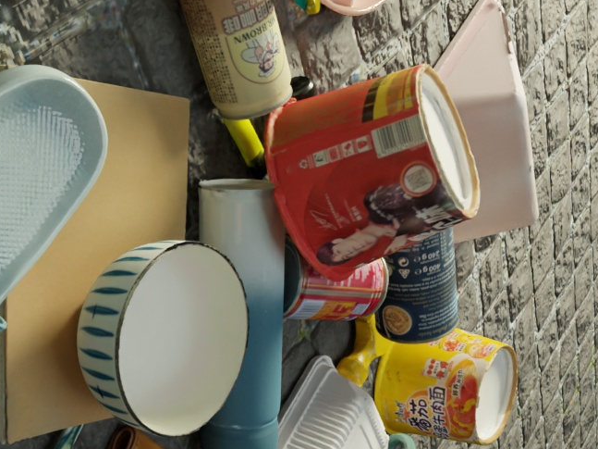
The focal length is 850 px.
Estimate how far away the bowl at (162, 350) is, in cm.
51.5
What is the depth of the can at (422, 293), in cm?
74.8
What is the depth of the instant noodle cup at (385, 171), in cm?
59.3
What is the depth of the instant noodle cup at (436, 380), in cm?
90.5
